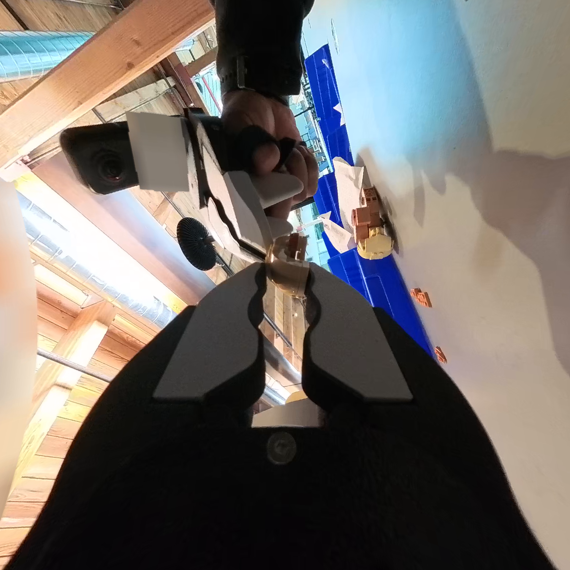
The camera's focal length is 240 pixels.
the depth at the point at (x=317, y=414)?
0.640 m.
Give me the range from the camera to the point at (x=339, y=388).
0.065 m.
The point at (x=544, y=213) closer than 0.2 m to the lens?
Yes.
At what distance from the camera does the point at (x=67, y=143) appear?
0.163 m.
Which is nearer to us in this shot, the point at (x=367, y=6) or the point at (x=72, y=213)?
The point at (x=367, y=6).
Along the viewing direction, how far away is the point at (x=555, y=248)?
0.079 m.
So how far is the point at (x=317, y=414) from the point at (x=367, y=6)?
0.720 m.
Measure the point at (x=544, y=213) to the point at (x=72, y=213), straight line.
2.716 m.
